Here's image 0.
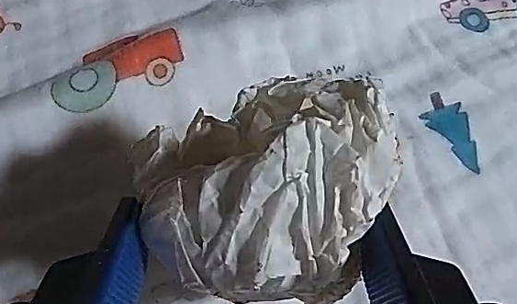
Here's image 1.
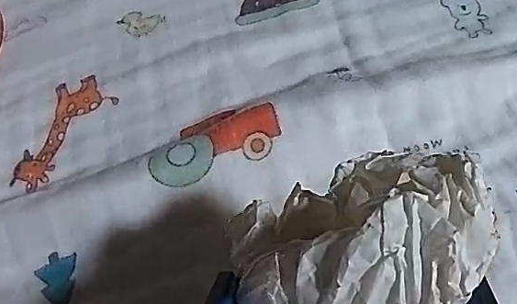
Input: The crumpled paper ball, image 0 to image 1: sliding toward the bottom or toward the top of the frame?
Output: toward the bottom
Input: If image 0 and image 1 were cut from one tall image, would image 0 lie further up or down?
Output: down
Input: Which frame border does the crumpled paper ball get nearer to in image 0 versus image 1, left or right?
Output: left
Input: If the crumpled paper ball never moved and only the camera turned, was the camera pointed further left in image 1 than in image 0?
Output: yes
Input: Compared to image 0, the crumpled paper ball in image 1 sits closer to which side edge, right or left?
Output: right
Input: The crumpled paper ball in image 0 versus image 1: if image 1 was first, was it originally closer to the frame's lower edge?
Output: yes
